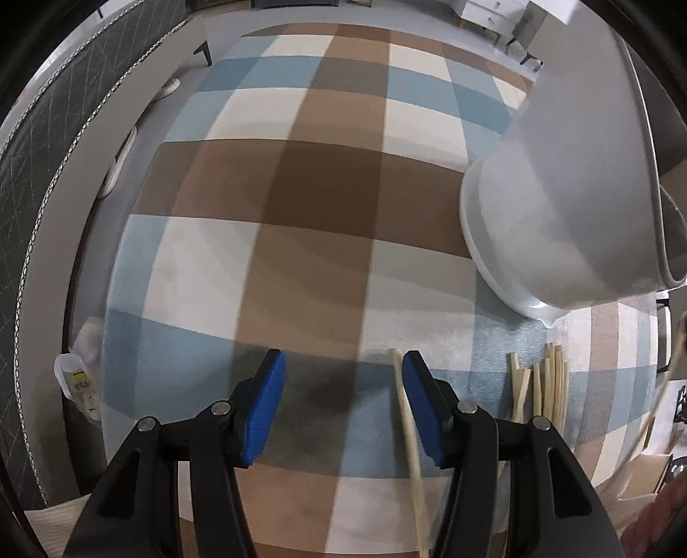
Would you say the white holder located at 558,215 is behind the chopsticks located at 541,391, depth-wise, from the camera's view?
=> No.
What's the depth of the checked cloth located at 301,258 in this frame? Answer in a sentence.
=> From the viewpoint of this photo, the checked cloth located at 301,258 is 0.133m away.
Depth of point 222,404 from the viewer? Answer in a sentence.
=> The camera sees point 222,404 at a depth of 0.077m.
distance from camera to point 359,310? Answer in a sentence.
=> Seen from the camera, point 359,310 lies at a depth of 0.130m.
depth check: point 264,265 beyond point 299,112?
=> No.
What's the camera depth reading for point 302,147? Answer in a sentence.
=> The estimated depth of point 302,147 from the camera is 0.147m.
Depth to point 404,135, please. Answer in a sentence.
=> Looking through the camera, point 404,135 is about 0.155m away.
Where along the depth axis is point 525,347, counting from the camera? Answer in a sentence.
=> Point 525,347 has a depth from the camera of 0.132m.
